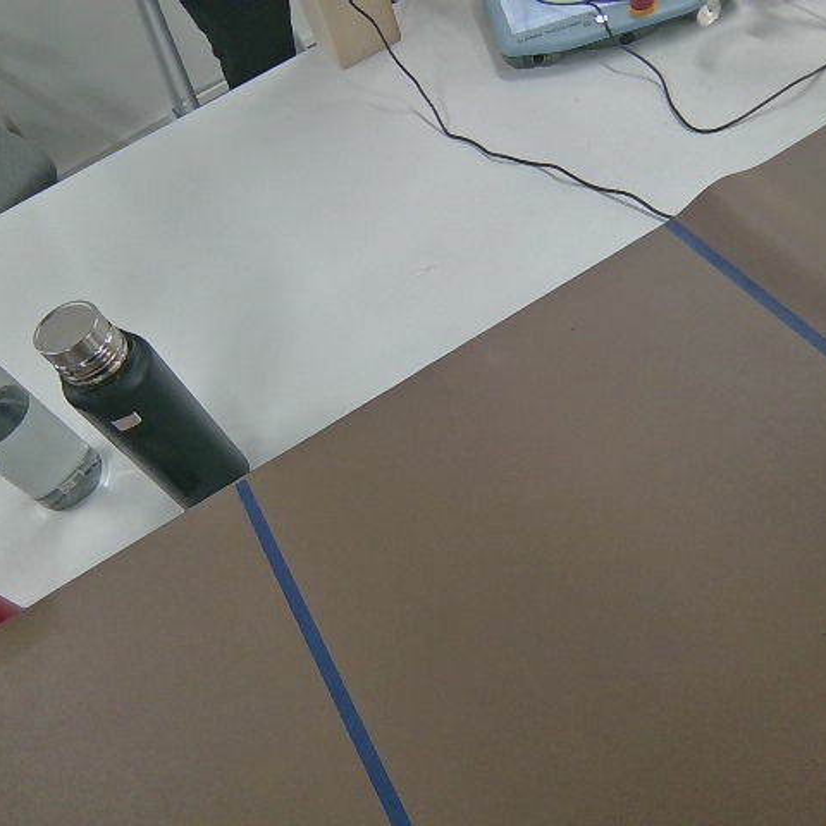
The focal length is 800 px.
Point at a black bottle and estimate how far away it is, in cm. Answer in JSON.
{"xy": [119, 382], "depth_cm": 56.7}
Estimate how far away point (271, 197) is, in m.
0.96
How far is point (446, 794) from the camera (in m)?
0.45
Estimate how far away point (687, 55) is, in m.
0.94
